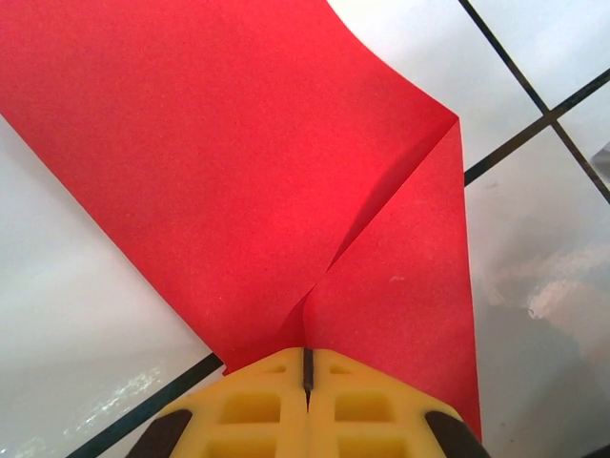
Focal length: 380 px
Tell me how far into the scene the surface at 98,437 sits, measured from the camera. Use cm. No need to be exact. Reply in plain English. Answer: Its depth is about 8 cm.
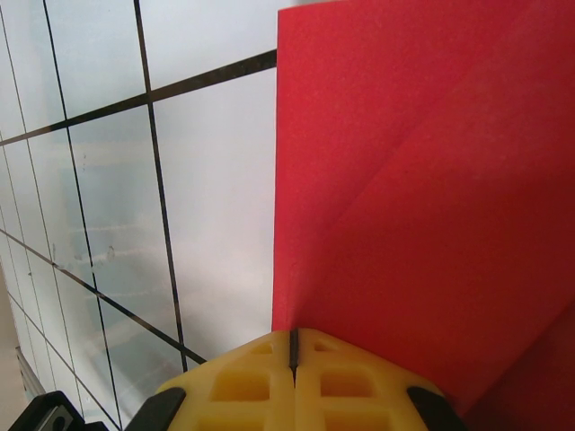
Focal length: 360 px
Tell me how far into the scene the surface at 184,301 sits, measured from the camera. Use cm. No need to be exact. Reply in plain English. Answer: Its depth is about 14 cm.
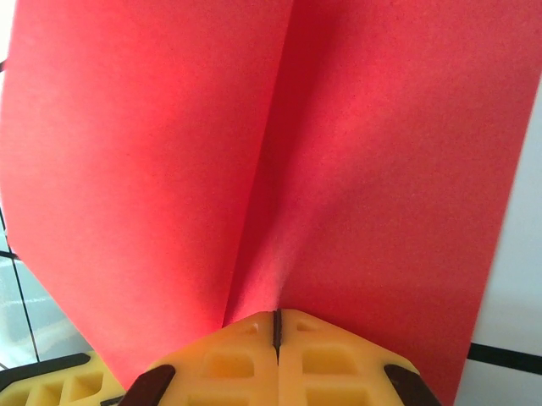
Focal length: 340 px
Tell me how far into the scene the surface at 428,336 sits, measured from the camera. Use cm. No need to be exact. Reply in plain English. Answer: Its depth is about 7 cm.
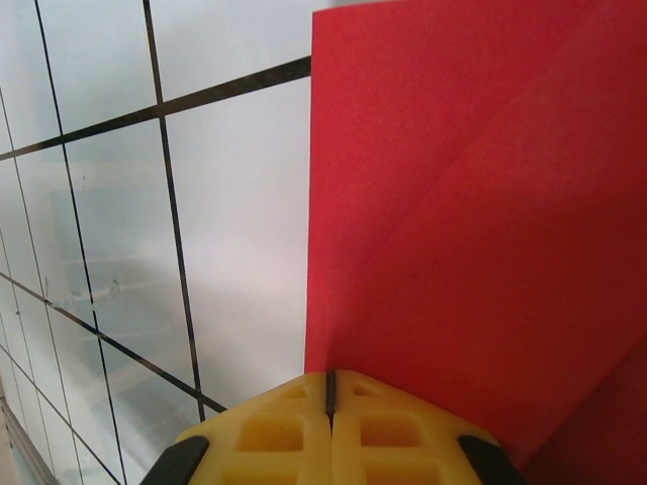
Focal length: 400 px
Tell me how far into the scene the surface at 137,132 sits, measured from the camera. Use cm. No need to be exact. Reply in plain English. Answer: Its depth is about 14 cm.
